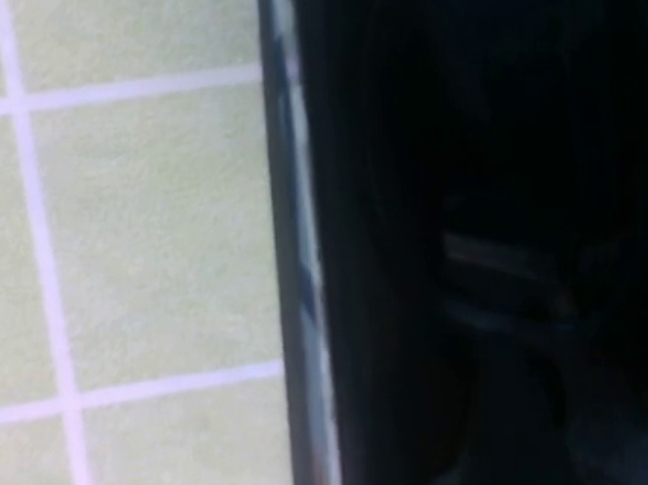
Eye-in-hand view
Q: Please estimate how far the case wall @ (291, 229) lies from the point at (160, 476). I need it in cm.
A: 4.6 centimetres.
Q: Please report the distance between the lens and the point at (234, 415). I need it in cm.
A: 15.3 centimetres.
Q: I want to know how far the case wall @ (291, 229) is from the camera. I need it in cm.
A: 15.0 centimetres.
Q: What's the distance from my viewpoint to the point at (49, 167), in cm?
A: 14.5 centimetres.
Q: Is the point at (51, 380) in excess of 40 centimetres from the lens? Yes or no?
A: No.
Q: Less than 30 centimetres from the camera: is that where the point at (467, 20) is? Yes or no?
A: Yes.
